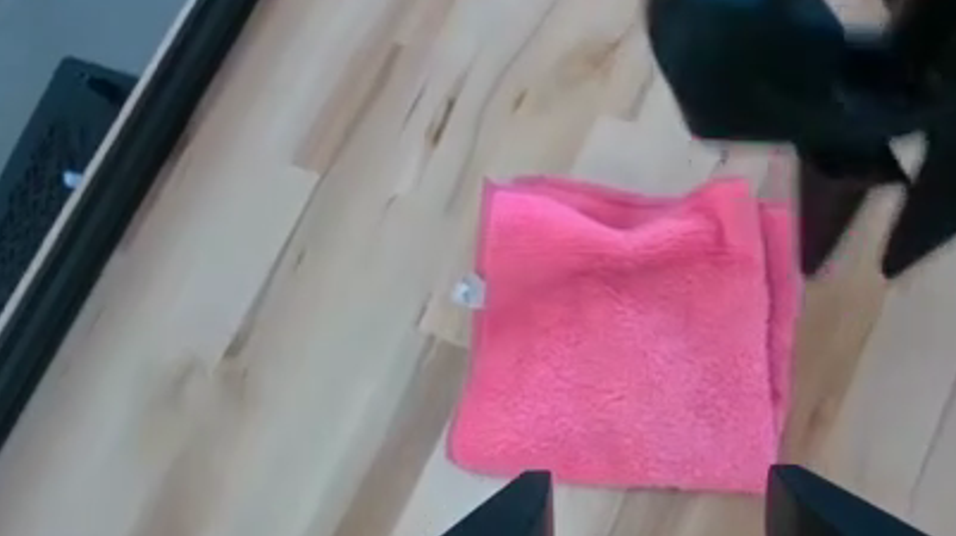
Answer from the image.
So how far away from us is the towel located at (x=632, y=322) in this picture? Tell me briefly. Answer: Approximately 37.4 cm.
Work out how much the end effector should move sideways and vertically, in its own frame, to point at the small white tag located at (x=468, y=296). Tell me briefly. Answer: Move 7.2 cm to the left and 4.7 cm down.
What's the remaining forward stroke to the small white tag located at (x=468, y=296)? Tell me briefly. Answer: Estimated 29.5 cm.
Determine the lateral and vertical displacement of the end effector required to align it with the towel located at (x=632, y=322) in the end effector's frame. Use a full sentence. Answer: It's 1.3 cm to the right and 5.2 cm down in the gripper's frame.
